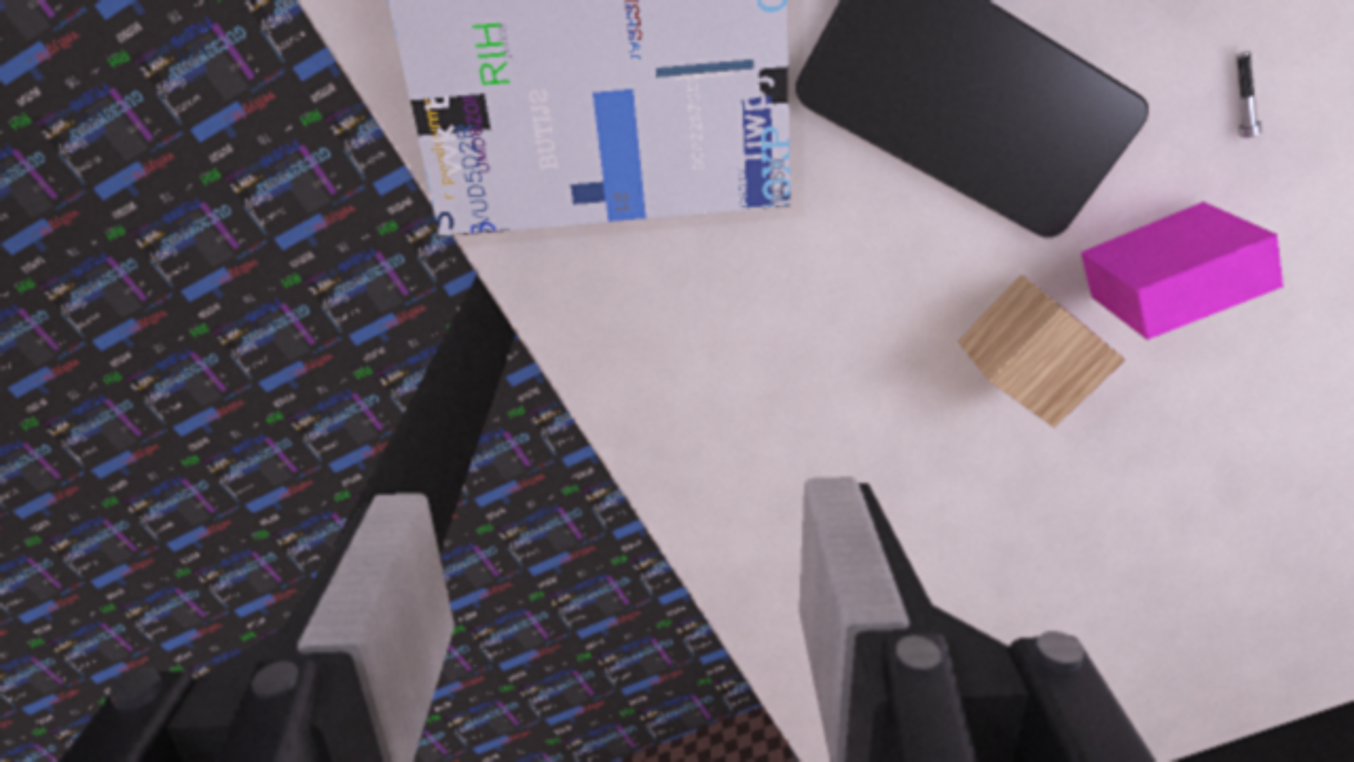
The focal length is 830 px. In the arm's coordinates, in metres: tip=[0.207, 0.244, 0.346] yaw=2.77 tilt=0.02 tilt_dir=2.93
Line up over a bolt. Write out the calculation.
Bolt: pixel (1247, 96)
Spot straight below the gripper: (637, 152)
Offset right in the picture ≈ 0.290 m
Offset up in the picture ≈ 0.012 m
Picture right, in the arm's axes = (cos(yaw), sin(yaw)) = (cos(2.77), sin(2.77)) = (-0.932, 0.363)
Picture up, in the arm's axes = (-sin(yaw), cos(yaw)) = (-0.363, -0.932)
Move = offset right * picture right + offset up * picture up = 0.290 * (-0.932, 0.363) + 0.012 * (-0.363, -0.932) = (-0.275, 0.094) m
Target = tip + move = (0.207, 0.244) + (-0.275, 0.094) = (-0.068, 0.338) m
Distance to move = sqrt((-0.275)^2 + 0.094^2) = 0.291 m
Already lined up (within 0.02 m)? 0.291 >= 0.02, so no
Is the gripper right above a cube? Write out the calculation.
Cube: pixel (1039, 352)
Spot straight below the gripper: (637, 152)
Offset right in the picture ≈ 0.193 m
Offset up in the picture ≈ -0.098 m
Picture right, in the arm's axes = (cos(yaw), sin(yaw)) = (cos(2.77), sin(2.77)) = (-0.932, 0.363)
Picture up, in the arm's axes = (-sin(yaw), cos(yaw)) = (-0.363, -0.932)
Move = offset right * picture right + offset up * picture up = 0.193 * (-0.932, 0.363) + (-0.098) * (-0.363, -0.932) = (-0.144, 0.161) m
Target = tip + move = (0.207, 0.244) + (-0.144, 0.161) = (0.063, 0.405) m
Distance to move = sqrt((-0.144)^2 + 0.161^2) = 0.216 m
Lined up (within 0.02 m)? 0.216 >= 0.02, so no
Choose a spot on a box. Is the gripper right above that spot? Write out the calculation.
Box: pixel (1183, 269)
Spot straight below the gripper: (637, 152)
Offset right in the picture ≈ 0.249 m
Offset up in the picture ≈ -0.055 m
Picture right, in the arm's axes = (cos(yaw), sin(yaw)) = (cos(2.77), sin(2.77)) = (-0.932, 0.363)
Picture up, in the arm's axes = (-sin(yaw), cos(yaw)) = (-0.363, -0.932)
Move = offset right * picture right + offset up * picture up = 0.249 * (-0.932, 0.363) + (-0.055) * (-0.363, -0.932) = (-0.212, 0.142) m
Target = tip + move = (0.207, 0.244) + (-0.212, 0.142) = (-0.005, 0.386) m
Distance to move = sqrt((-0.212)^2 + 0.142^2) = 0.255 m
Lined up (within 0.02 m)? 0.255 >= 0.02, so no
